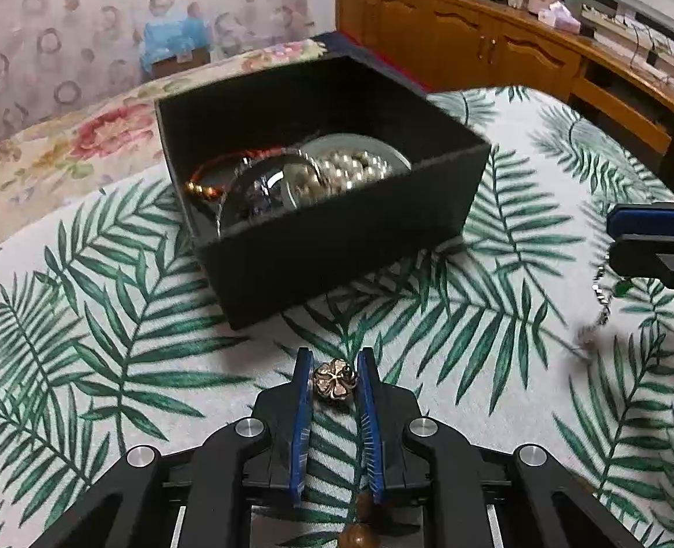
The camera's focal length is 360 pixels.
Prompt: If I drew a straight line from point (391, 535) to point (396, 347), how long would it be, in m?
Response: They're about 0.076 meters apart.

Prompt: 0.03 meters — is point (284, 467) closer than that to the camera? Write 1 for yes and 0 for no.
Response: 0

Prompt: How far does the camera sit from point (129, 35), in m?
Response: 1.287 meters or so.

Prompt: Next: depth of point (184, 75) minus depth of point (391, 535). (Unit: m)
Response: 0.910 meters more distance.

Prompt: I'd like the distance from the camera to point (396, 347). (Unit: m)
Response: 0.144 meters or so.

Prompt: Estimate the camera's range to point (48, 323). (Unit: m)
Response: It's roughly 0.143 meters from the lens.

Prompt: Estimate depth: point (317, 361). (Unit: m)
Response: About 0.140 meters.

